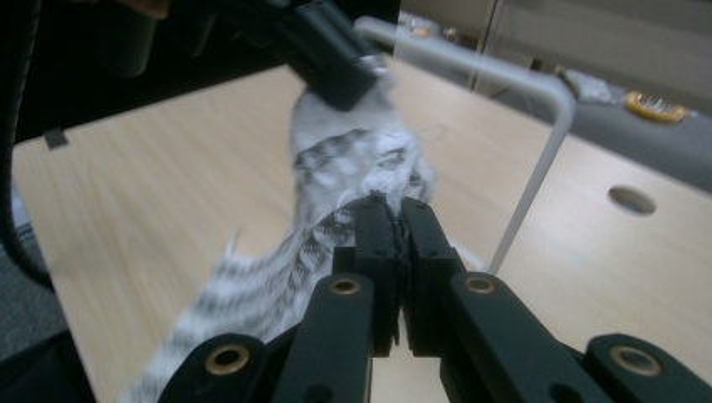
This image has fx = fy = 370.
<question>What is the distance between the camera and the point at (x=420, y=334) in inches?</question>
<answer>approximately 3.1 inches</answer>
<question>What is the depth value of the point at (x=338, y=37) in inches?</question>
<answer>approximately 5.5 inches</answer>
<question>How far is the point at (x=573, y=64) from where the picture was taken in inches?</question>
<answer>approximately 57.1 inches</answer>
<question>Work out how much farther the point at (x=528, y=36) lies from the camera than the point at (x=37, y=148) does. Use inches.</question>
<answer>approximately 42.8 inches</answer>
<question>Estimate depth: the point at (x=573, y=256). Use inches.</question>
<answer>approximately 13.8 inches</answer>
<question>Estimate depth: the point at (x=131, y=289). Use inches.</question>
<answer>approximately 11.8 inches</answer>
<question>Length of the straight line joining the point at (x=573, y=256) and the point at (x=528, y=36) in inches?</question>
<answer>approximately 58.2 inches</answer>
